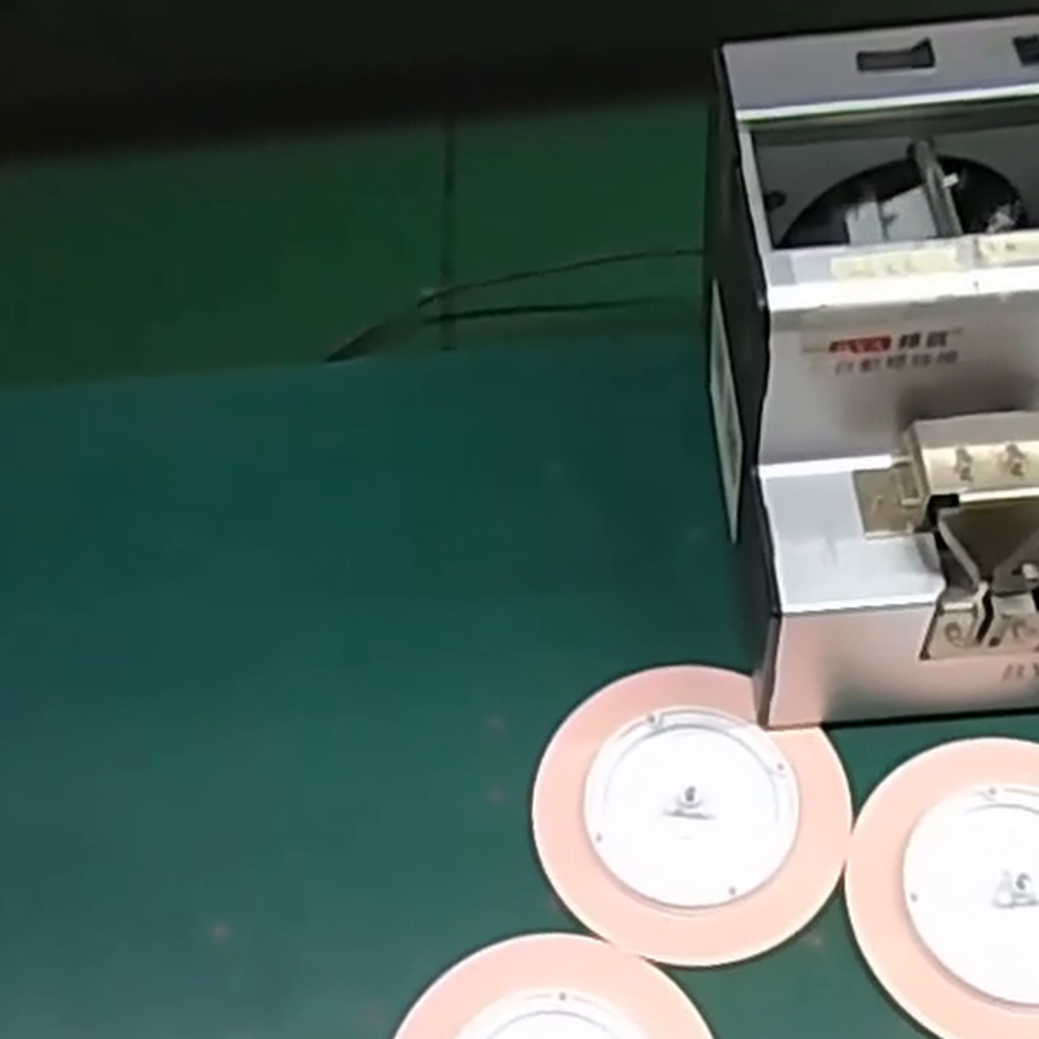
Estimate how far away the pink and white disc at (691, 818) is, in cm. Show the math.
Endpoints: (531, 816), (853, 816)
Physical size: about 10.6 cm
Size in pixels = 853 - 531 = 322 px
Focal length: about 1270 px
Depth = focal length * physical size / size in pixels = 1270 * 10.6 / 322 = 41.8 cm
